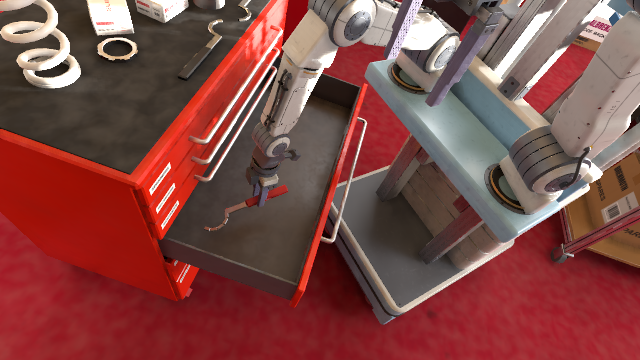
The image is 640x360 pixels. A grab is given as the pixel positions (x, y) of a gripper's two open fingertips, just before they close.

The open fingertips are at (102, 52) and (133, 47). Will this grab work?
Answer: No

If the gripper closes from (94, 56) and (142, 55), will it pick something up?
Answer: Yes

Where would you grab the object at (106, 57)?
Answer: [[94, 53], [140, 46]]

